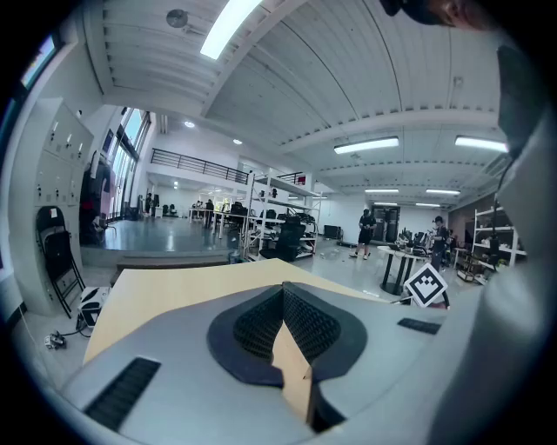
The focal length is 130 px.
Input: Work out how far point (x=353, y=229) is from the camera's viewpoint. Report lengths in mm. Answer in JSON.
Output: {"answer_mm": 4961}
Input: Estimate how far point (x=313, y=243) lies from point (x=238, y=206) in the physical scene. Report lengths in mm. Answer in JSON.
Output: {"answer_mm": 2808}
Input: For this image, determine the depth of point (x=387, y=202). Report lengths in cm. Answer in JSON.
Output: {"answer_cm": 465.4}
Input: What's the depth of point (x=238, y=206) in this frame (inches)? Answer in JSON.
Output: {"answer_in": 177.9}
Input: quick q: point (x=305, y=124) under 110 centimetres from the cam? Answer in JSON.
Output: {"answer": false}
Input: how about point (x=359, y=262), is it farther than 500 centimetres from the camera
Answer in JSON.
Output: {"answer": false}
